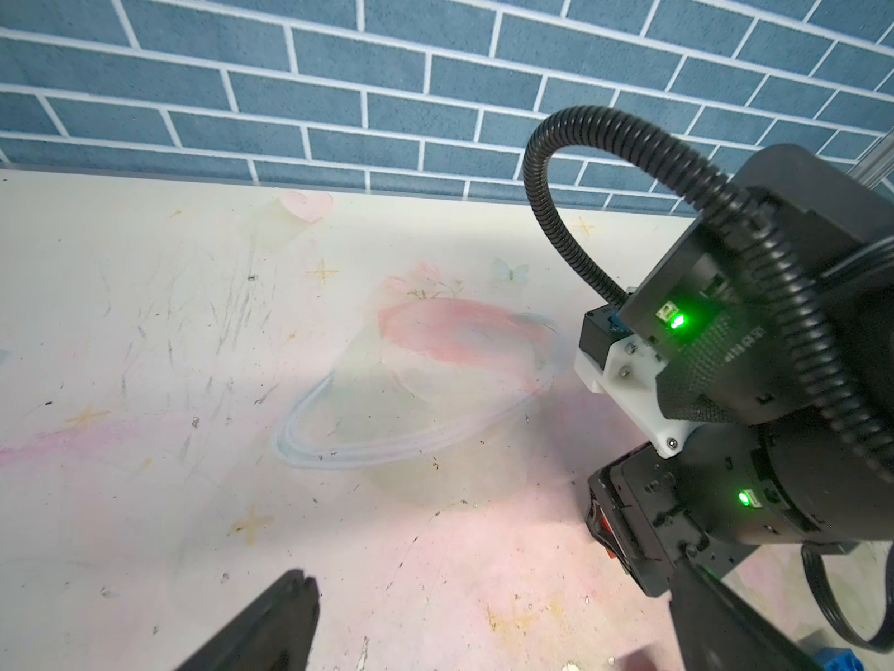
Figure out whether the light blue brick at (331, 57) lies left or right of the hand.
From what I can see, left.

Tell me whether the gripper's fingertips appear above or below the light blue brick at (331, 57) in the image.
In the image, the gripper's fingertips are below the light blue brick at (331, 57).

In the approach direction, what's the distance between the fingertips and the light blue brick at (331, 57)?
0.363 metres ahead.

